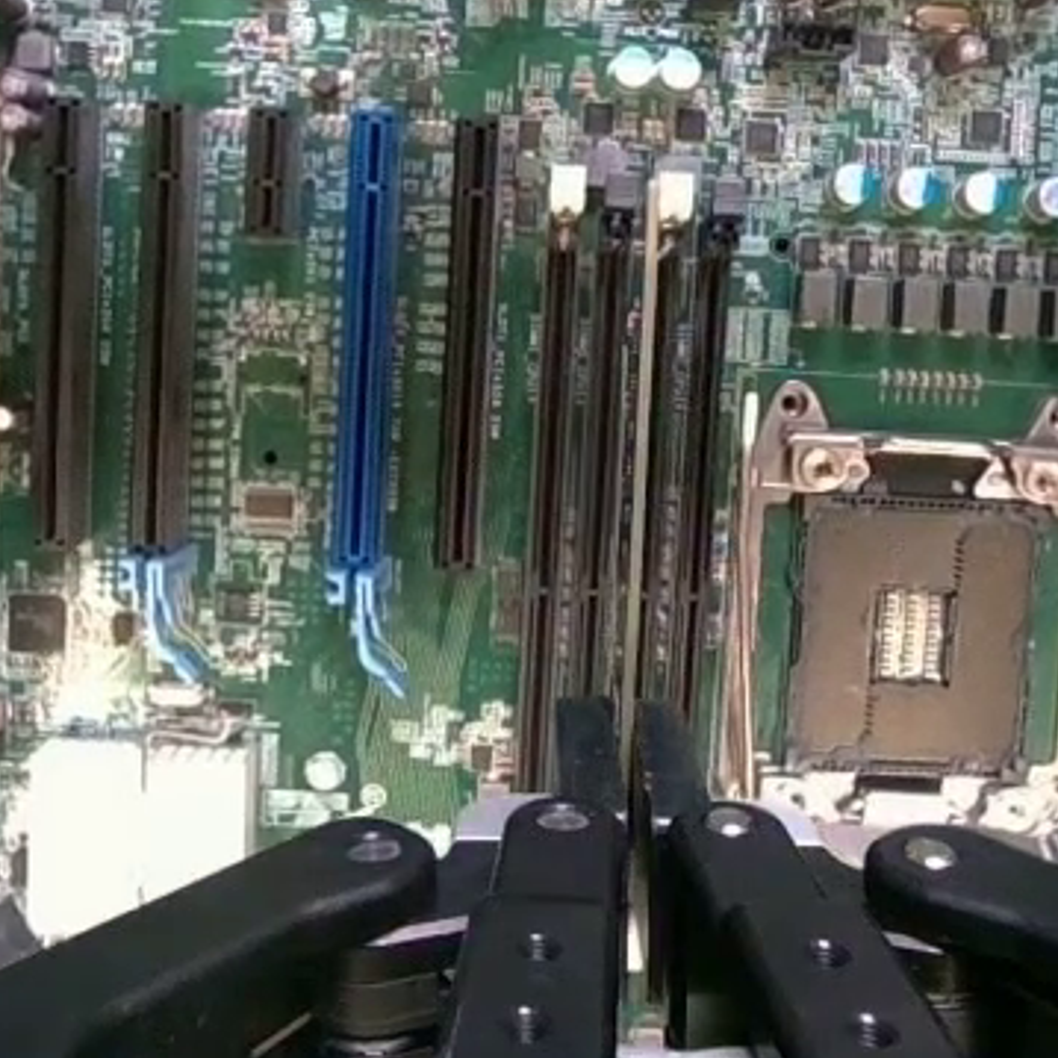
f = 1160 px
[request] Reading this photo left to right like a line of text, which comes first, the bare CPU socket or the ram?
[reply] the ram
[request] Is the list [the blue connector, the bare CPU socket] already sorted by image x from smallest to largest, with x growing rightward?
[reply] yes
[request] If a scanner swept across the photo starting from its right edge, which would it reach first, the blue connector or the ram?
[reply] the ram
